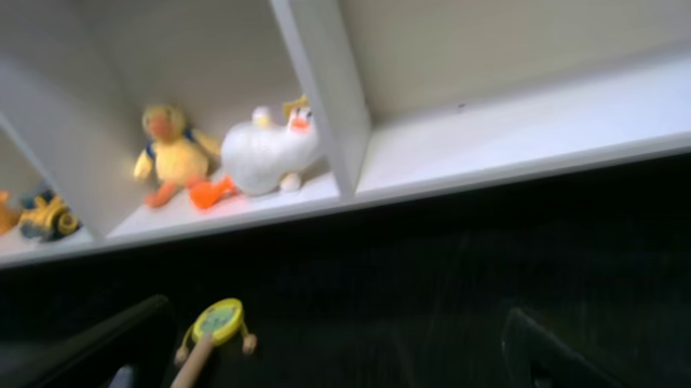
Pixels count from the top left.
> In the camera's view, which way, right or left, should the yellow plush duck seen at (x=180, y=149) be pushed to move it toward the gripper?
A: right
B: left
A
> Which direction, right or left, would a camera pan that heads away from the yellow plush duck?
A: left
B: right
B
